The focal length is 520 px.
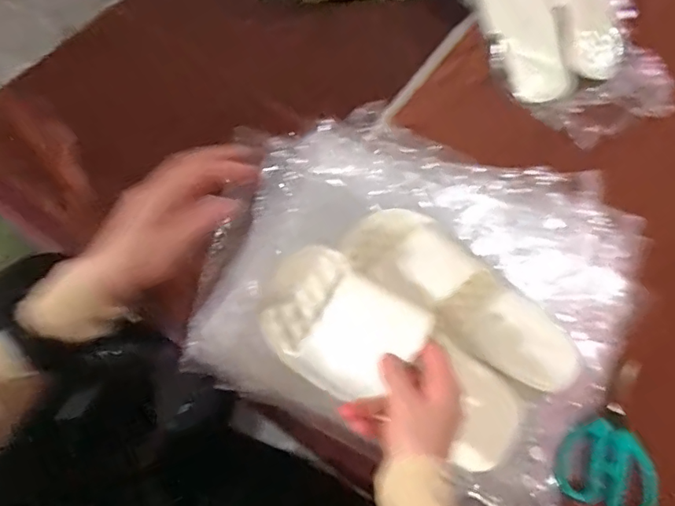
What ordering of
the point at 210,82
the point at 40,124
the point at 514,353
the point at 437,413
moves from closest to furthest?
the point at 437,413 < the point at 514,353 < the point at 40,124 < the point at 210,82

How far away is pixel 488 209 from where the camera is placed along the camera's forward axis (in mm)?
598

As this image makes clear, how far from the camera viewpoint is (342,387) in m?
0.46

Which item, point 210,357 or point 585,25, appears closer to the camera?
point 210,357

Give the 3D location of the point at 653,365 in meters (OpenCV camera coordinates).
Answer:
(0.390, 0.140, 0.643)

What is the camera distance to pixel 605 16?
0.77 metres

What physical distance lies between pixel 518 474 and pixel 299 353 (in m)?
0.24

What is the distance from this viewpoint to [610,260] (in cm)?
54.4

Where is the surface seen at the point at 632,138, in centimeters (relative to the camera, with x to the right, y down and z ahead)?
(39.7, -15.4, 70.0)

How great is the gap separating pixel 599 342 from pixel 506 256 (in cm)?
13.1

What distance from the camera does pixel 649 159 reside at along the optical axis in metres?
0.69

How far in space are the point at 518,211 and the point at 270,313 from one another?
306mm

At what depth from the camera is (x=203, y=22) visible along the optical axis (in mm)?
823

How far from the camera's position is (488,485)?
48.6cm

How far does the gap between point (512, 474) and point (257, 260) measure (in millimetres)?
338

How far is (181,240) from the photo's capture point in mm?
402

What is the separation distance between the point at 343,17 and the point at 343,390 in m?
0.61

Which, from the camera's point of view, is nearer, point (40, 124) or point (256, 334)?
point (256, 334)

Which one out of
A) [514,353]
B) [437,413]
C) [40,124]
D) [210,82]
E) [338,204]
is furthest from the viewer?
[210,82]

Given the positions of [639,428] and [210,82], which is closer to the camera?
[639,428]

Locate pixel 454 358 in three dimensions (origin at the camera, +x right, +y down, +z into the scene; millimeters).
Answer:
(113, 102, 503)

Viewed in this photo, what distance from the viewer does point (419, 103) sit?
28.59 inches
